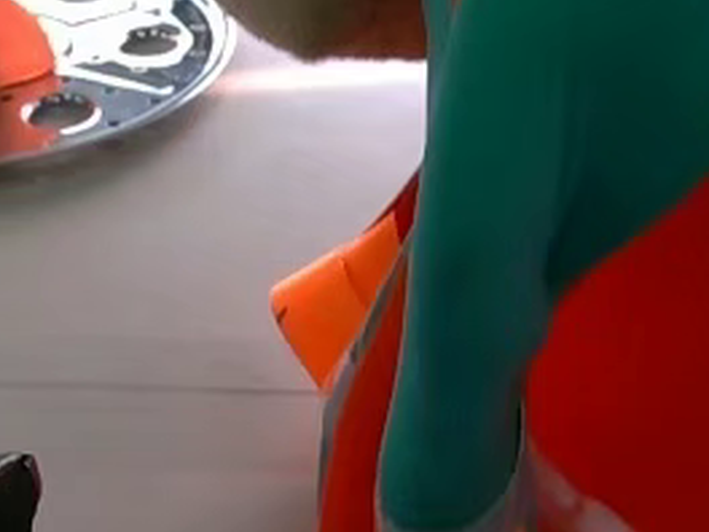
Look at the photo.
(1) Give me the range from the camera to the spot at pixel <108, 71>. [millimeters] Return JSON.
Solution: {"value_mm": 454}
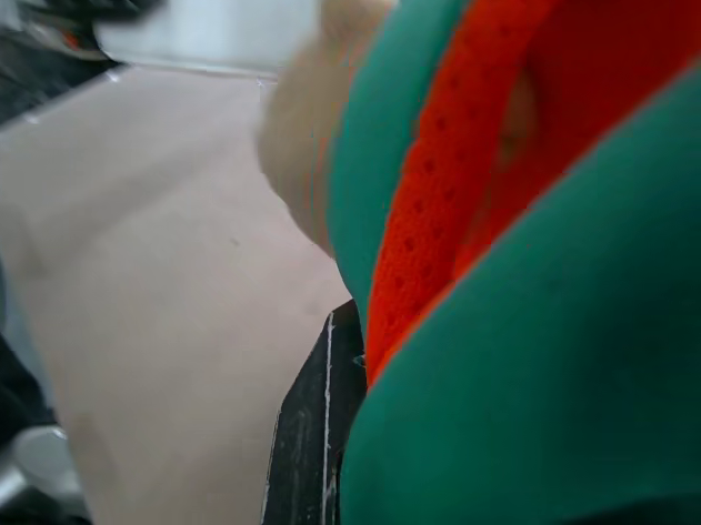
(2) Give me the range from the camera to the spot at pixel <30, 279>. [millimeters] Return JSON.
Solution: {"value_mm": 402}
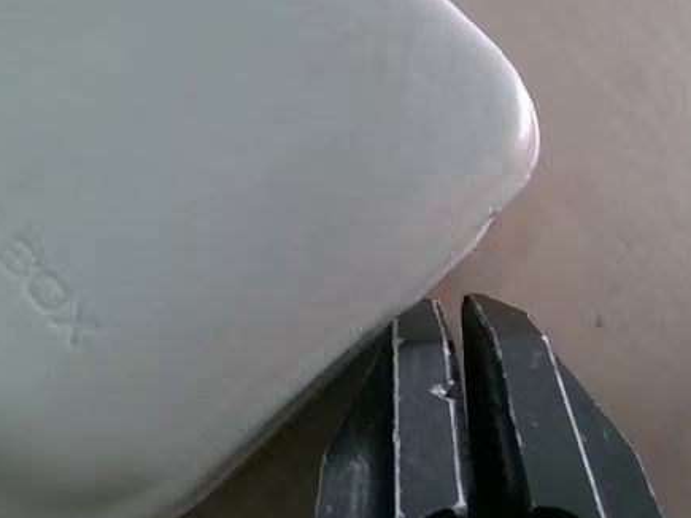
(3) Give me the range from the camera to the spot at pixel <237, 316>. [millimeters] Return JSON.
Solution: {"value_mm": 82}
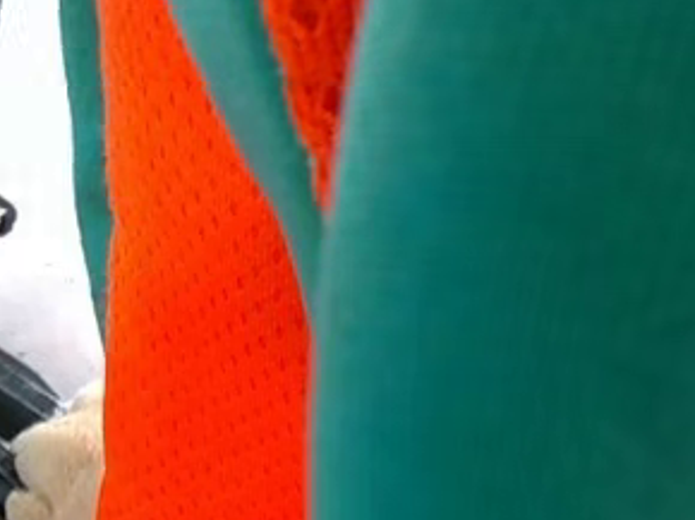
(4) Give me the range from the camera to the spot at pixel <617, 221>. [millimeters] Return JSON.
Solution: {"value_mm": 47}
